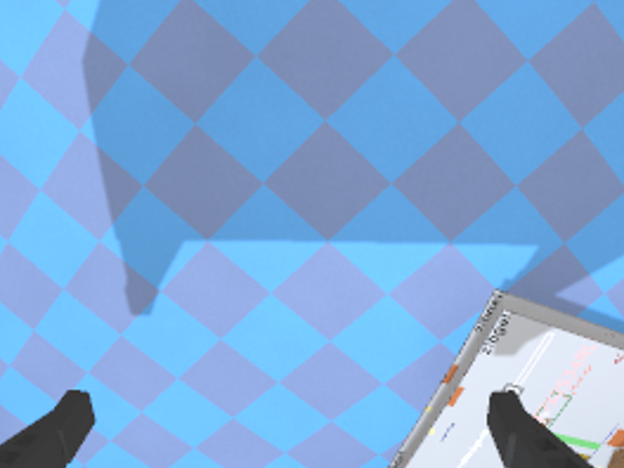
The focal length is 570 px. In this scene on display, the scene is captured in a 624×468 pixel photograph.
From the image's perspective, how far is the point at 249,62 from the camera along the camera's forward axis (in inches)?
4.07

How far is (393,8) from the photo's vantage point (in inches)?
3.83

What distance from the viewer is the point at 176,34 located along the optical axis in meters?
0.102

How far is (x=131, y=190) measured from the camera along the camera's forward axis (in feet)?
0.381

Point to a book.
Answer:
[587, 400]

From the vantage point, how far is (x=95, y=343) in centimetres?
13.5

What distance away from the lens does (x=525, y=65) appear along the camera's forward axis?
0.099 meters

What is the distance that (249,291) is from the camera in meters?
0.125

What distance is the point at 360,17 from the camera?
9.8 centimetres
